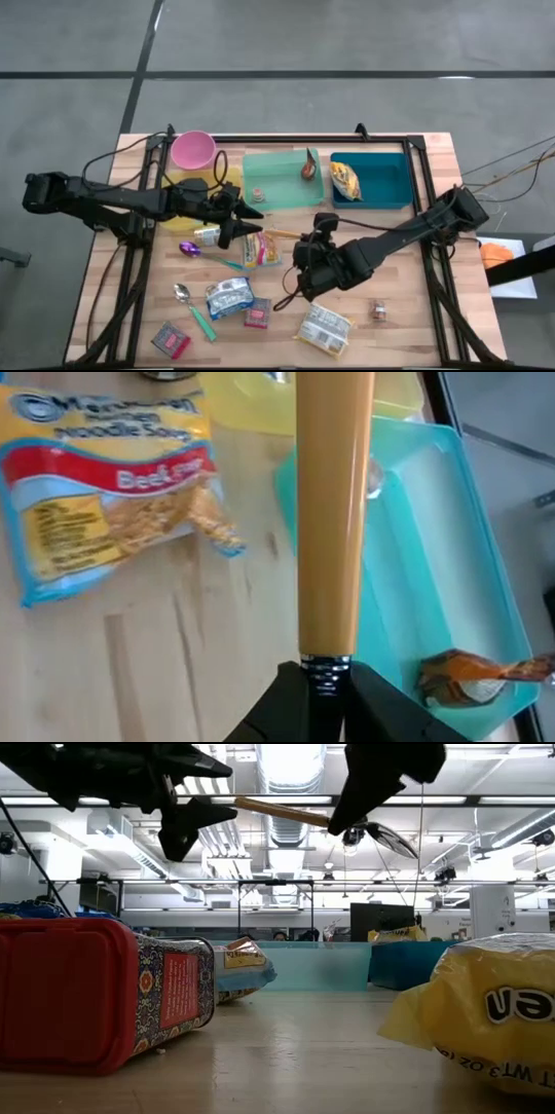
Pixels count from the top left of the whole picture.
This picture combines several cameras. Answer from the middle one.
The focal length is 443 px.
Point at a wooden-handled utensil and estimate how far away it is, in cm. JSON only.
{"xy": [333, 521], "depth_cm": 9.8}
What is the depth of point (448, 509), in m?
0.427
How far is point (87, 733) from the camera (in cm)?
22.7
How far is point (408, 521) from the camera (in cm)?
43.9
